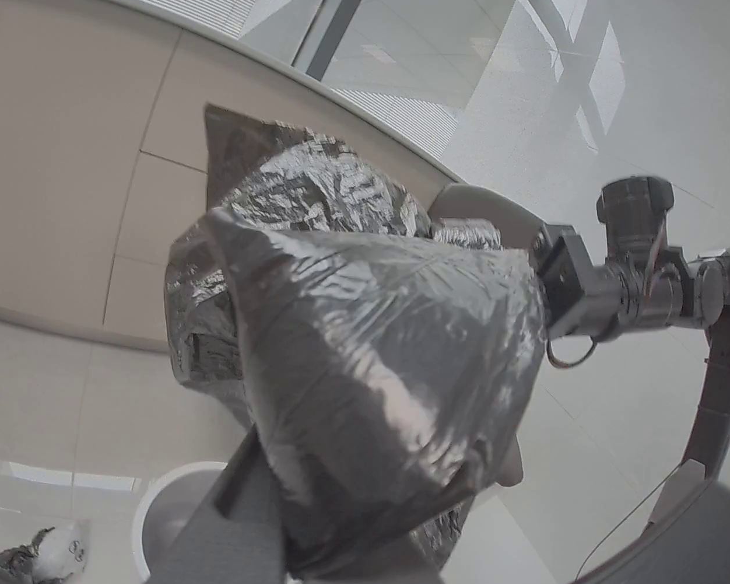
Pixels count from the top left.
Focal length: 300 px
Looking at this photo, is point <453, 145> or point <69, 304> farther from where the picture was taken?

point <453, 145>

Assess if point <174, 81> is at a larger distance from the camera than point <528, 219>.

nope

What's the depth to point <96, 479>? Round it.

39cm

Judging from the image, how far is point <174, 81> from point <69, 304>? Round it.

53cm

